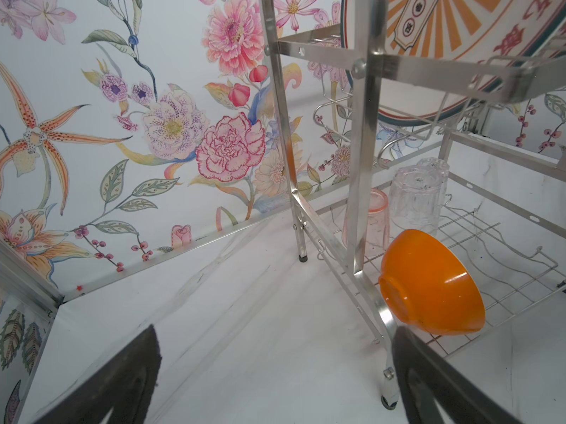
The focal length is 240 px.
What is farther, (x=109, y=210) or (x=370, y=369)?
(x=109, y=210)

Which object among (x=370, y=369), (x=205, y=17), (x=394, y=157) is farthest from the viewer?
(x=394, y=157)

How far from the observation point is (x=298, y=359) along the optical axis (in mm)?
334

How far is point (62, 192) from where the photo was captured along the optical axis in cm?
40.8

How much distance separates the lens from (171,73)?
394 mm

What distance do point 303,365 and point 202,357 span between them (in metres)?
0.147

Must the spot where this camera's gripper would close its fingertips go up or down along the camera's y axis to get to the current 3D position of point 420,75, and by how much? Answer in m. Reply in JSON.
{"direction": "up", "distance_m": 0.111}

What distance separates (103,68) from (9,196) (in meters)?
0.255

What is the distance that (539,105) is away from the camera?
631 mm

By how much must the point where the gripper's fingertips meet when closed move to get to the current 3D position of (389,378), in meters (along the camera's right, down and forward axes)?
(0.106, 0.102, 0.143)

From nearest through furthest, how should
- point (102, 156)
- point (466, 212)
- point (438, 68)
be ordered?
point (438, 68) → point (102, 156) → point (466, 212)

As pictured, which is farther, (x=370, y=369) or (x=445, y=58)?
(x=370, y=369)

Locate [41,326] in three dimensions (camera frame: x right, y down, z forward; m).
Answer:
(-0.478, 0.211, 0.461)

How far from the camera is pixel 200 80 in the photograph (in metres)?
0.419

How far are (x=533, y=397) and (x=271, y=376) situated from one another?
295 millimetres

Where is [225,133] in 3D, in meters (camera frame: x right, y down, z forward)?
(-0.118, -0.152, 0.484)

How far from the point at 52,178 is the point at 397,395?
0.583 meters

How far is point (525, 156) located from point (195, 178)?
55.3 cm

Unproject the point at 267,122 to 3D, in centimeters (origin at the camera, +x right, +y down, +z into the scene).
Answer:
(-3.5, -18.2, 51.3)

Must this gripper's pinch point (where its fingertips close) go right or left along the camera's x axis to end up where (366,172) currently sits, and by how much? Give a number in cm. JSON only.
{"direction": "right", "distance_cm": 6.4}

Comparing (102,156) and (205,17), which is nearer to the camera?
(205,17)

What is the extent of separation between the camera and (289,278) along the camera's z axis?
433 mm

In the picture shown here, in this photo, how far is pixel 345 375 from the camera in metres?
0.314

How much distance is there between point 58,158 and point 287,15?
460 millimetres

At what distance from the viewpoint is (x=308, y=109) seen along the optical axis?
0.540 m

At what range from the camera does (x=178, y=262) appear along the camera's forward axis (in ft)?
1.636

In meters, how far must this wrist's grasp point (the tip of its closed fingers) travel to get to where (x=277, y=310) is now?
0.313
